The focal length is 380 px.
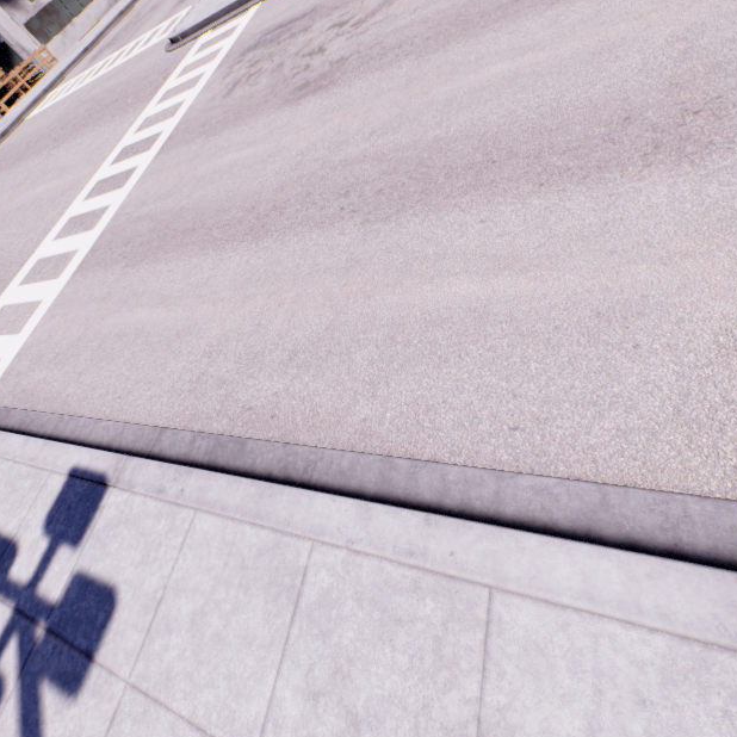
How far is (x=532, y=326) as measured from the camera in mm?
3183

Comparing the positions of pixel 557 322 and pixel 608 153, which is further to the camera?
pixel 608 153

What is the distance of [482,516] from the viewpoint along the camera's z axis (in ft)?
8.44

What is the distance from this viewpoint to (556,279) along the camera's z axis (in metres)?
3.30

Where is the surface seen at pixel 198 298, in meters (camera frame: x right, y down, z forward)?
(-2.44, -1.00, 5.53)

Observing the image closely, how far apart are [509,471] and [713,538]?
1094 mm

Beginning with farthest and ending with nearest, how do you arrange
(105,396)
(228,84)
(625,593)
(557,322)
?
(228,84), (105,396), (557,322), (625,593)

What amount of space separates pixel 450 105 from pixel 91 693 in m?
7.31

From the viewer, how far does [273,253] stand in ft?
17.4

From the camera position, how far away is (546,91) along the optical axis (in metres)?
4.59

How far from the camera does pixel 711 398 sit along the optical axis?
243 cm

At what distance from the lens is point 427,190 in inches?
181

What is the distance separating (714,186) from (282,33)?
37.2 ft

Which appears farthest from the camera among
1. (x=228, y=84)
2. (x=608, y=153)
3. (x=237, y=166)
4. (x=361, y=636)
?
(x=228, y=84)

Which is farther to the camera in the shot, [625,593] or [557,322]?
[557,322]

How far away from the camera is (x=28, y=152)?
17412 mm

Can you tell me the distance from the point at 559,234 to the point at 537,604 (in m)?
3.03

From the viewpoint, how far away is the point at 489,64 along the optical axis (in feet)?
17.6

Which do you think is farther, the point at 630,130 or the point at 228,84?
the point at 228,84

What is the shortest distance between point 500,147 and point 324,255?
7.86 feet

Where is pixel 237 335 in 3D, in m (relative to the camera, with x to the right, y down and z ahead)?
(-1.61, -0.40, 4.74)

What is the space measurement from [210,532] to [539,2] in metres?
8.10

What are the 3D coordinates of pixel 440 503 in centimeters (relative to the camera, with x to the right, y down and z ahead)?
(52, 97, 272)
